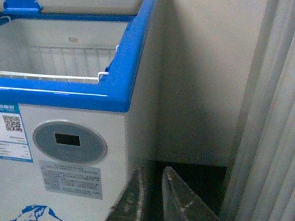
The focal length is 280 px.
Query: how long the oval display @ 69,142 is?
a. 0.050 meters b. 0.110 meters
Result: b.
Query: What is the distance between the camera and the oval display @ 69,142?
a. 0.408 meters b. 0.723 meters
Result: a.
